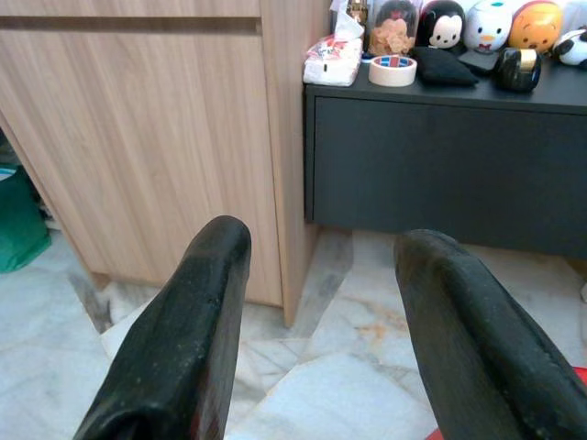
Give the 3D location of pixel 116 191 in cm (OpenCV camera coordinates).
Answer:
(-37.9, -6.2, 78.3)

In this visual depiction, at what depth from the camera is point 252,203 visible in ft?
2.337

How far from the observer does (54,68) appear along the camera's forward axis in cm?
62.1

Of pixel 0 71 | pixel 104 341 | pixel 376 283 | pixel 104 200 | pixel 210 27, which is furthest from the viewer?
pixel 376 283

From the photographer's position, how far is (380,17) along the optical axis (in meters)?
0.824

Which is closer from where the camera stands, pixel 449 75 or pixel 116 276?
pixel 449 75

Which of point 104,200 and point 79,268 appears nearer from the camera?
point 104,200

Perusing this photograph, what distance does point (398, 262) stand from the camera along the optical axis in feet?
0.340

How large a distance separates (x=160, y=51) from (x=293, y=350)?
69.8 cm

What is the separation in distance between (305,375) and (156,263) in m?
0.448

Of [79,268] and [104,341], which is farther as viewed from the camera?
[79,268]

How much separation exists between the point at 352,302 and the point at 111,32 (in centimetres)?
80.9

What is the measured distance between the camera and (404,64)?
737mm

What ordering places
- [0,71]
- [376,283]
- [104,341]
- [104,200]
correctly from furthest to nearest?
[376,283]
[104,341]
[104,200]
[0,71]

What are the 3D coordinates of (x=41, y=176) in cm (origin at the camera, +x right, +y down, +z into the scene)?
(-55.6, -9.6, 81.0)

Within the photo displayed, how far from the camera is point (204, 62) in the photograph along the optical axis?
551mm

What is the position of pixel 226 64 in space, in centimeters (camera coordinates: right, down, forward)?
(-10.2, -22.9, 54.5)

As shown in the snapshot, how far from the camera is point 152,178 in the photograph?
28.88 inches

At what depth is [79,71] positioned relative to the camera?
61.3 centimetres

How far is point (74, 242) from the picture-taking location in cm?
93.8

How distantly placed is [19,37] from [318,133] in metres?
0.536

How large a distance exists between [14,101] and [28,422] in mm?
663

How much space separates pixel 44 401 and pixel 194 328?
39.93 inches
